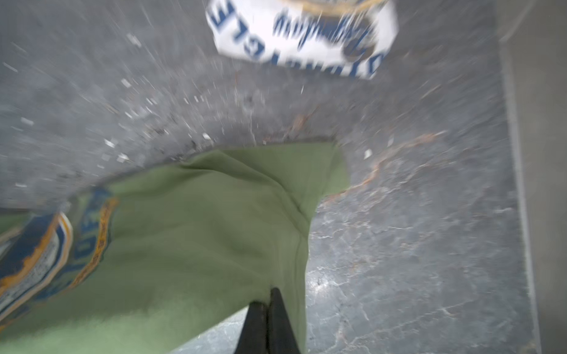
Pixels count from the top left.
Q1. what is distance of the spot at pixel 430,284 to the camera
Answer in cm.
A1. The spot at pixel 430,284 sits about 27.6 cm away.

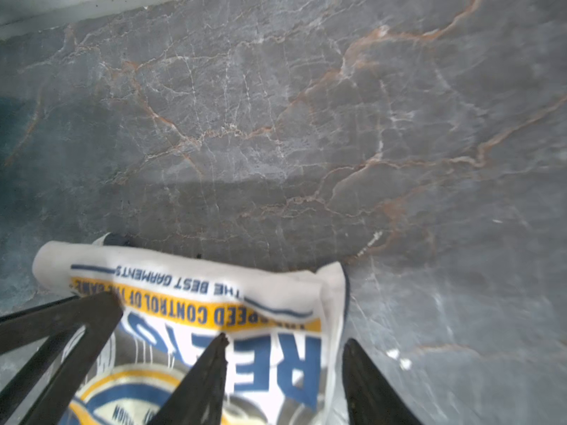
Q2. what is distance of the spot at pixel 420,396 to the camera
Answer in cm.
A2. The spot at pixel 420,396 sits about 12.5 cm away.

